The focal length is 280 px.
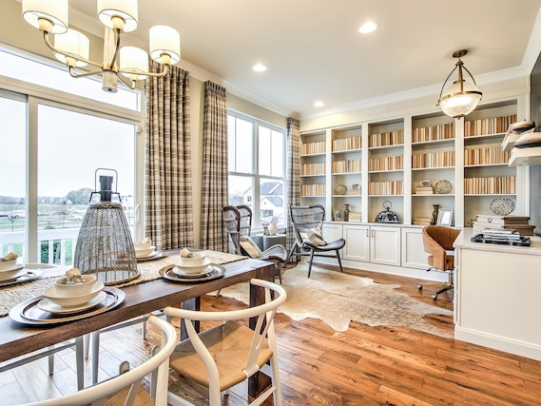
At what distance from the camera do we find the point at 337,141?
17.1ft

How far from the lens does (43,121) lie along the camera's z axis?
229 cm

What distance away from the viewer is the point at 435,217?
4.35 m

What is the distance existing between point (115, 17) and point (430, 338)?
317cm

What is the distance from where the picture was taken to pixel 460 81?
9.69 ft

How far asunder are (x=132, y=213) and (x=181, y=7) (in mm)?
2016

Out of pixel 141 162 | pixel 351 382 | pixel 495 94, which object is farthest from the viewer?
pixel 495 94

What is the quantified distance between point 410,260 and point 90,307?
4364 millimetres

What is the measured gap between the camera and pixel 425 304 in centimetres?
317

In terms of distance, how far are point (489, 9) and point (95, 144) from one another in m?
3.76

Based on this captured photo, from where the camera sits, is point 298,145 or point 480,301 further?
point 298,145

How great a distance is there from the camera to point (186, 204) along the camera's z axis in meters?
3.30

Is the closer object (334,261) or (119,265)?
(119,265)

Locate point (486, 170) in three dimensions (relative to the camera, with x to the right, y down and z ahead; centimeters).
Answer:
(311, -47, 414)

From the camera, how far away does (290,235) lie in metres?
5.18

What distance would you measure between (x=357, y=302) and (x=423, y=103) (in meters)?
3.12

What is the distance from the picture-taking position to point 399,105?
4443 millimetres

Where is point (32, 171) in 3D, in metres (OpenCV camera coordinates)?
(-1.97, -0.26, 2.21)

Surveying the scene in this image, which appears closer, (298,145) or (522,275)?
(522,275)

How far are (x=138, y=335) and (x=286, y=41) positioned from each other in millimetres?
3165

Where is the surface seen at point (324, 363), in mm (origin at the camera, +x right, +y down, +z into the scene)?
(384, 1153, 2011)

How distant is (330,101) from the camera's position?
4.77 meters

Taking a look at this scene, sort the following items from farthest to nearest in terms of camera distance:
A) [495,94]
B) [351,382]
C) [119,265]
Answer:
1. [495,94]
2. [351,382]
3. [119,265]
